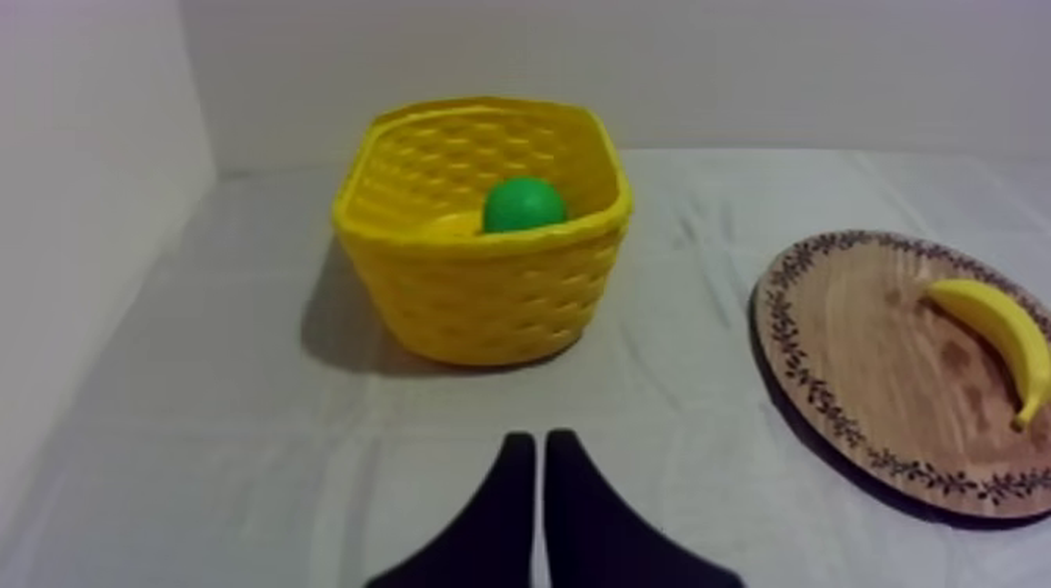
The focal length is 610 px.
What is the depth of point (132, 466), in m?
0.342
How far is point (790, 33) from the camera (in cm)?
60.9
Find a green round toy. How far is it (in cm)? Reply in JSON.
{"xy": [524, 205], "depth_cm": 47.6}
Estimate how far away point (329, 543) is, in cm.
30.7
